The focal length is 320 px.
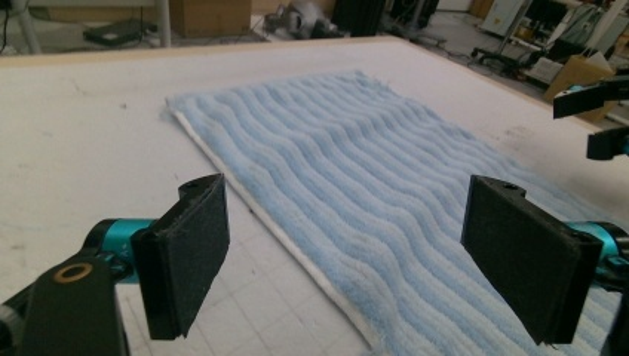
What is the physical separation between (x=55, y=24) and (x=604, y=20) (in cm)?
427.3

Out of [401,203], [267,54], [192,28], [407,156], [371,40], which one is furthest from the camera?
[192,28]

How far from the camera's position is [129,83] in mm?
297

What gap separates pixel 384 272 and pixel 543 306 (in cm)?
12.4

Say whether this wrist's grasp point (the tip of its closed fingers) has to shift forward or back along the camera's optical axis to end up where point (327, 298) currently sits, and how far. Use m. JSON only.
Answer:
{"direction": "forward", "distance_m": 0.054}

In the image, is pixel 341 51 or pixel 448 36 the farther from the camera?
pixel 448 36

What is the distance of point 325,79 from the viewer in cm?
39.5

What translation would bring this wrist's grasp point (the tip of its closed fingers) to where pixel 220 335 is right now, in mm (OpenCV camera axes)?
(-52, 63, 29)

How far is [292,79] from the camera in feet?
1.229

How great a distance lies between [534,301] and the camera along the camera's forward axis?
0.231ft

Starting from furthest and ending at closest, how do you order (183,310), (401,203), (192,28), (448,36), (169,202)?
(448,36) → (192,28) → (401,203) → (169,202) → (183,310)

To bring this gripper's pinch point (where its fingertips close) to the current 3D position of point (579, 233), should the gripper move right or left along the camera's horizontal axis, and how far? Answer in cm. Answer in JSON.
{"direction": "right", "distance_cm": 4.3}

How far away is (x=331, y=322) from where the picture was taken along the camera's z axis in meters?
0.158

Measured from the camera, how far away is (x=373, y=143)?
0.300 m

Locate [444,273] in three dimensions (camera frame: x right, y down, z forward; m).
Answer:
(0.079, 0.058, 0.196)

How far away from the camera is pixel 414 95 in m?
0.416

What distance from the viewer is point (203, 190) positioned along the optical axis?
88 millimetres

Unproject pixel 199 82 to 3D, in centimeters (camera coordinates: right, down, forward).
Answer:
(-11.7, -9.7, 32.6)

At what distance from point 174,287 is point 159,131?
0.697ft

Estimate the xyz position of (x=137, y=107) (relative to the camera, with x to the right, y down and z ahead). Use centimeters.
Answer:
(-14.9, -5.9, 26.8)

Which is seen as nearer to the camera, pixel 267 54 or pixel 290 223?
pixel 290 223

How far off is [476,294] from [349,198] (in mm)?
100

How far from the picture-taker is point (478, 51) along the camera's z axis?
330.1cm

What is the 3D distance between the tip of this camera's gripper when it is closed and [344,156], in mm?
163

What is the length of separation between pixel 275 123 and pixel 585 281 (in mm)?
257

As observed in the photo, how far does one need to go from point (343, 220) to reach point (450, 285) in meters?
0.075

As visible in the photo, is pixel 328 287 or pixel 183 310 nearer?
pixel 183 310
